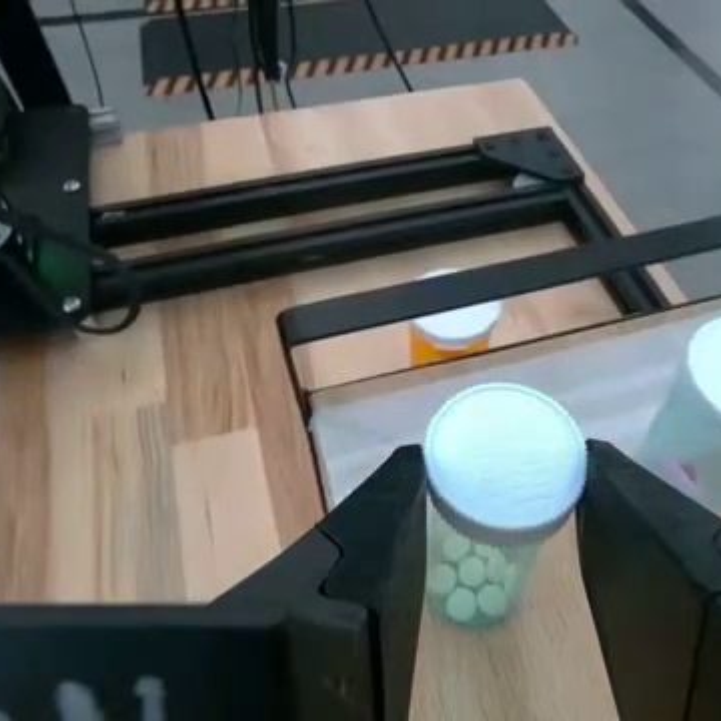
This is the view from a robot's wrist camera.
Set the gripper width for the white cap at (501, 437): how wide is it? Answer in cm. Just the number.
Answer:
2.4
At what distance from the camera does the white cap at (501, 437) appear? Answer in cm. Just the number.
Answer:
9.9
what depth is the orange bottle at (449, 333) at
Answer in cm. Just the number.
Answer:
30.1
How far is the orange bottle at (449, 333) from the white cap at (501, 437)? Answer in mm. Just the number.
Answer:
204
